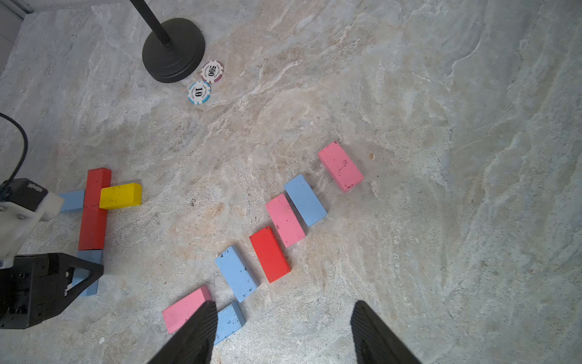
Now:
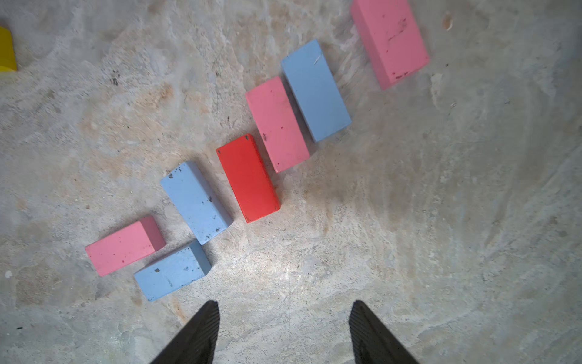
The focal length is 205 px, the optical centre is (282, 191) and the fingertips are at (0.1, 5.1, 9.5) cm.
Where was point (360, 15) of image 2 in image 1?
[322, 160]
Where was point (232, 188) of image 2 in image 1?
[259, 260]
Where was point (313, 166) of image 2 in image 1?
[309, 241]
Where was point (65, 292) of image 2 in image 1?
[138, 353]
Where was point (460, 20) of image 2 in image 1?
[378, 154]
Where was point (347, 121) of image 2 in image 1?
[324, 213]
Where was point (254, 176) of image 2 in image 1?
[273, 251]
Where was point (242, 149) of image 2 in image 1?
[264, 235]
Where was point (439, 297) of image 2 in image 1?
[421, 335]
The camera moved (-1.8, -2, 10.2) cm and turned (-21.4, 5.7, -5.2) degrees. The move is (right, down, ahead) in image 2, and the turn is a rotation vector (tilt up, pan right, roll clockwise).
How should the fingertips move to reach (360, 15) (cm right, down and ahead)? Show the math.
Match in image 1: (322, 160)
Lens distortion: small, but non-square pixels can throw off triangulation
Depth ≈ 13.9 cm
Right of the camera ≈ 5.3 cm
Down from the camera ≈ -11.2 cm
Offset = (right, down, depth) - fingertips = (5.3, -11.2, 13.9) - (0.1, 5.1, 9.5) = (5.2, -16.3, 4.4) cm
Between the fingers? no
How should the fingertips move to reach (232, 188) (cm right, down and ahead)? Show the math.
Match in image 1: (259, 260)
Lens distortion: small, but non-square pixels can throw off triangulation
Depth ≈ 16.4 cm
Right of the camera = (x - centre x) × depth / focal length = (232 - 282) × 16.4 / 205 = -4.0 cm
Down from the camera = (y - centre y) × depth / focal length = (188 - 191) × 16.4 / 205 = -0.2 cm
Offset = (right, down, depth) - fingertips = (-4.0, -0.2, 16.4) - (0.1, 5.1, 9.5) = (-4.1, -5.3, 6.9) cm
Between the fingers? no
